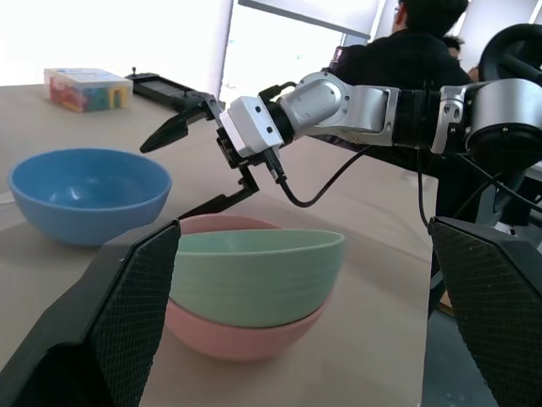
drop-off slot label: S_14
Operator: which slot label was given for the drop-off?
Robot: S_14
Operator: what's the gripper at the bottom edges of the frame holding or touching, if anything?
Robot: Doesn't look like it's holding anything
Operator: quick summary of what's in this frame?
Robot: A tabletop with several coloured bowls, a silver and black robot arm reaching in from the right, and a person in dark clothes in the background.
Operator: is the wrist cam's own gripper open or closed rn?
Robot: Open, jaws wide apart
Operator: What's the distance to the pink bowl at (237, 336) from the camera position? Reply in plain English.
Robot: That's 20.8 centimeters.
